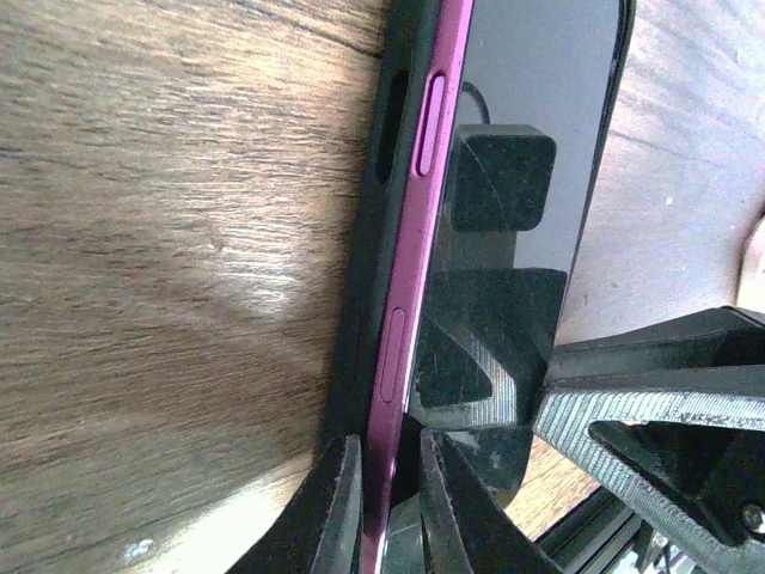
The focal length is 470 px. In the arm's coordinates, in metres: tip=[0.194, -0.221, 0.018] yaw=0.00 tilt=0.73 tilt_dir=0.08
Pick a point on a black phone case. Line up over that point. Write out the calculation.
Black phone case: pixel (412, 18)
Where the gripper would land: (390, 461)
Gap right in the picture ≈ 0.017 m
Gap up in the picture ≈ 0.082 m
Picture right, in the arm's axes = (cos(yaw), sin(yaw)) = (cos(0.00), sin(0.00)) = (1.000, 0.000)
Picture up, in the arm's axes = (-sin(yaw), cos(yaw)) = (0.000, 1.000)
Move = gap right × picture right + gap up × picture up = 0.017 × (1.000, 0.000) + 0.082 × (0.000, 1.000) = (0.017, 0.082) m
Target = tip + move = (0.194, -0.221) + (0.017, 0.082) = (0.211, -0.139) m
Distance to move = √(0.017² + 0.082²) = 0.084 m
Lined up before the move (within 0.02 m)? 0.084 ≥ 0.02, so no
